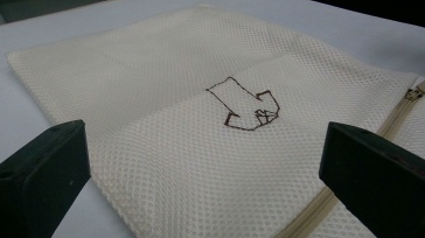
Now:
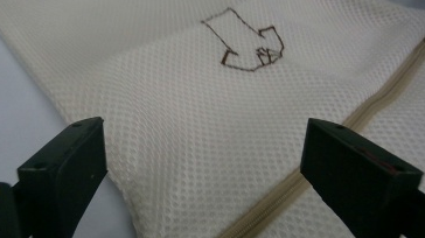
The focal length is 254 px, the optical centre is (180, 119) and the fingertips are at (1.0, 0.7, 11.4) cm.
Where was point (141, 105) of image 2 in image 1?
[157, 164]
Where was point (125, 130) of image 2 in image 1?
[143, 186]
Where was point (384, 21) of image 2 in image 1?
[367, 82]
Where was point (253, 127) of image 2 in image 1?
[255, 181]
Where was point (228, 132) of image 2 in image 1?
[232, 186]
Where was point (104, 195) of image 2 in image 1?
out of view
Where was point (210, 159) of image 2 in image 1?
[218, 210]
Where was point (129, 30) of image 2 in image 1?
[145, 99]
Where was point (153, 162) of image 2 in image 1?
[167, 214]
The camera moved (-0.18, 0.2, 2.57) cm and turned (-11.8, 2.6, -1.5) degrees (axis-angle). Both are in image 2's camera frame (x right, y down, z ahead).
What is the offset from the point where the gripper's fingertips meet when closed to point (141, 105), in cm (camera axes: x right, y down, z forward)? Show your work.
Same point in image 1: (157, 164)
Lens distortion: small
Corrected for the turn = (157, 164) rotated by (11.8, -2.6, 1.5) degrees = (145, 111)
Parallax in y = 111 − 105 = 6 px, too small to triangulate
Depth by eye ≈ 15.2 cm
Right of the camera = (x − centre x) × depth ÷ focal length = (141 − 180) × 15.2 ÷ 254 = -2.3 cm
Down from the camera = (y − centre y) × depth ÷ focal length = (105 − 119) × 15.2 ÷ 254 = -0.8 cm
From the fingertips = (right, down, depth) − fingertips = (-2.3, -0.8, 15.2) − (1.0, 0.7, 11.4) = (-3.3, -1.5, 3.8) cm
If I closed now, would that point be between the fingertips? no
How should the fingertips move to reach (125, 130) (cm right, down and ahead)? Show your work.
Same point in image 1: (143, 186)
Lens distortion: small
Corrected for the turn = (143, 186) rotated by (11.8, -2.6, 1.5) degrees = (131, 131)
Parallax in x = 131 − 125 = 6 px, too small to triangulate
Depth by eye ≈ 13.6 cm
Right of the camera = (x − centre x) × depth ÷ focal length = (125 − 180) × 13.6 ÷ 254 = -2.9 cm
Down from the camera = (y − centre y) × depth ÷ focal length = (130 − 119) × 13.6 ÷ 254 = 0.6 cm
From the fingertips = (right, down, depth) − fingertips = (-2.9, 0.6, 13.6) − (1.0, 0.7, 11.4) = (-3.9, -0.1, 2.2) cm
If I closed now, would that point be between the fingertips? no
